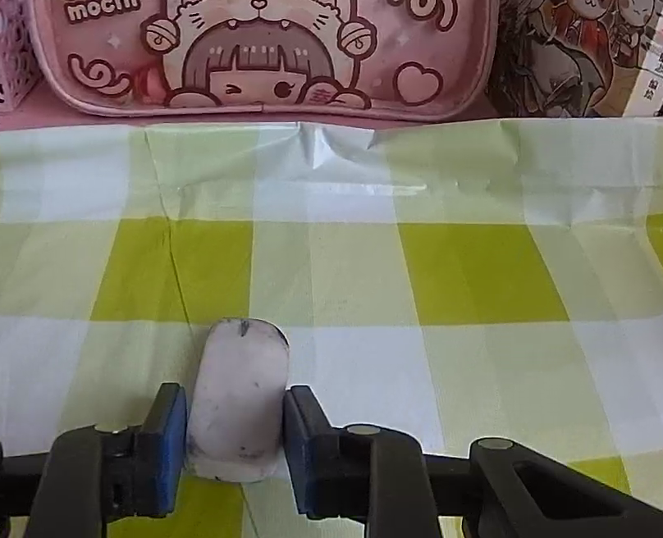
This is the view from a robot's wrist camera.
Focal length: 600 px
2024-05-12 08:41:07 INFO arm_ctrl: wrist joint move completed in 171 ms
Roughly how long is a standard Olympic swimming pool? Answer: 50 metres
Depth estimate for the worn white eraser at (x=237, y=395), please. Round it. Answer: Close to 0.14 metres.
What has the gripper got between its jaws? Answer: A worn white eraser
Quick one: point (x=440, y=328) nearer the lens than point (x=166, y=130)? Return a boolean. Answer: true
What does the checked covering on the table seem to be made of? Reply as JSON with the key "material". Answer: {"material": "plastic or vinyl"}
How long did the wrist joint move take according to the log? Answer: The wrist joint move took 171 ms.
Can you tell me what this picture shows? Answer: A black gripper holds a smudged white eraser over a green and white checked cloth, with a pink cartoon pouch behind it.
